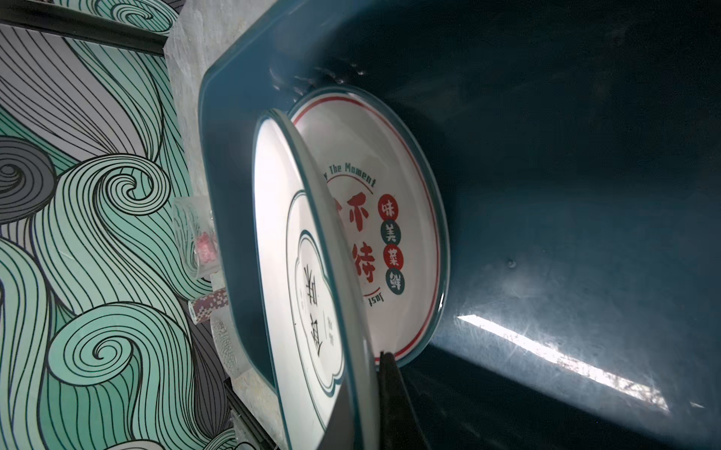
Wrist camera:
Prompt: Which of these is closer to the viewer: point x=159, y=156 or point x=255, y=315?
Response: point x=255, y=315

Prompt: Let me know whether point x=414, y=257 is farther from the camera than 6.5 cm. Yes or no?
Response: yes

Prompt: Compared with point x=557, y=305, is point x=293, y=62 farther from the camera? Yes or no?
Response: yes

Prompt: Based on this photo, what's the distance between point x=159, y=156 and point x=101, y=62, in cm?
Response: 17.1 cm

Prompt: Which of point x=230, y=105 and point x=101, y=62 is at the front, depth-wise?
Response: point x=230, y=105

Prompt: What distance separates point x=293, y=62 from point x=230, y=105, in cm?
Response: 8.2 cm

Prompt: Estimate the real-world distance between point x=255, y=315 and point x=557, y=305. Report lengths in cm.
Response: 26.2 cm

